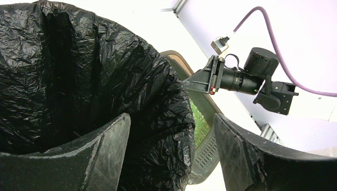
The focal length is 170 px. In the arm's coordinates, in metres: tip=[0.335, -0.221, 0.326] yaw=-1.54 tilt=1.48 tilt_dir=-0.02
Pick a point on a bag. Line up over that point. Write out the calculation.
Bag: at (119, 79)
Going straight down, the gripper lands at: (138, 146)
Gap right in the image ≈ -0.039 m
Gap up in the image ≈ 0.082 m
Image right, in the arm's axes = (cos(yaw), sin(yaw)) = (cos(-1.54), sin(-1.54)) = (0.031, -1.000)
Image up, in the arm's axes = (-sin(yaw), cos(yaw)) = (1.000, 0.031)
Move = gap right × image right + gap up × image up = -0.039 × (0.031, -1.000) + 0.082 × (1.000, 0.031) = (0.081, 0.042) m
Goal = tip + move = (0.335, -0.221) + (0.081, 0.042) = (0.416, -0.179) m
Length of the move = √(0.081² + 0.042²) = 0.091 m
Lined up before moving (within 0.02 m)? 0.091 ≥ 0.02, so no
